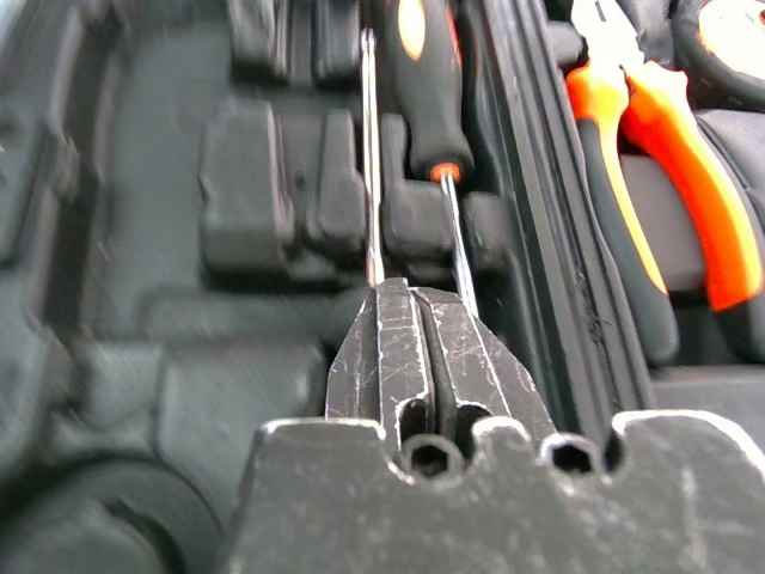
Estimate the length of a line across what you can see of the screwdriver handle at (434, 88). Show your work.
True span ≈ 2.0 cm
Edges: (397, 95), (460, 84)
Span in pixels = √((460 − 397)² + (95 − 84)²) = 64 px
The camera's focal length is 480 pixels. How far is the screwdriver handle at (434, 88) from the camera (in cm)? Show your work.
Distance from the camera = focal length × true span / span in pixels = 480 × 2.0 / 64 = 15.0 cm
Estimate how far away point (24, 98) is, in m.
0.118
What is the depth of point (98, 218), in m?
0.129
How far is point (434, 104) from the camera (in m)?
0.144
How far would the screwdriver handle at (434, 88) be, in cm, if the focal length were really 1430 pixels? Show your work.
Distance from the camera = focal length × true span / span in pixels = 1430 × 2.0 / 64 = 44.7 cm
